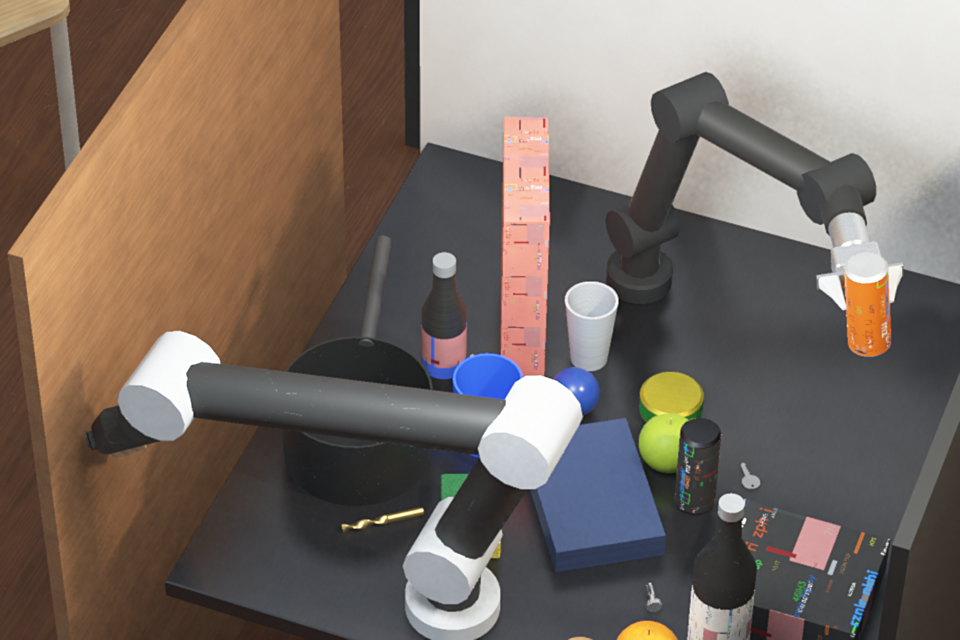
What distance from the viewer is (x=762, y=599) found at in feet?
13.232

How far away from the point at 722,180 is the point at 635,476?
549 millimetres

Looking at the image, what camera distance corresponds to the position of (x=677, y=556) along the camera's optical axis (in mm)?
4162

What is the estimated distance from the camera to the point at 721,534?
3847mm

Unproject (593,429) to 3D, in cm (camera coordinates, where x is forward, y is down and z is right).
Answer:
(426.3, 14.4, 14.9)

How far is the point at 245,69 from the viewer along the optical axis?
14.201 ft

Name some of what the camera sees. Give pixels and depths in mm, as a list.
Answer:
- box (599, 501): 4174 mm
- can (697, 465): 4143 mm

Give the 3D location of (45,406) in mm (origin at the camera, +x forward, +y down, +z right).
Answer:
(3969, 106, -532)

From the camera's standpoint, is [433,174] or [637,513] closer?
[637,513]

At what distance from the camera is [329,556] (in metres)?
4.156

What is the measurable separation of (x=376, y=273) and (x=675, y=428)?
45.7 centimetres

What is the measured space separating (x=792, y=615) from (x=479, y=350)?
25.51 inches

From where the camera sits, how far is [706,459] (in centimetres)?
413.6

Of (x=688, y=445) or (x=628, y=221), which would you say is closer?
(x=688, y=445)

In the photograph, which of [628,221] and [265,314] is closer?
[628,221]

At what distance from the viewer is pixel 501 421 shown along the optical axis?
3.767 meters

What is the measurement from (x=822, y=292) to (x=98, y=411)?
104.2 centimetres

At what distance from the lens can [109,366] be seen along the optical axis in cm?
414.1
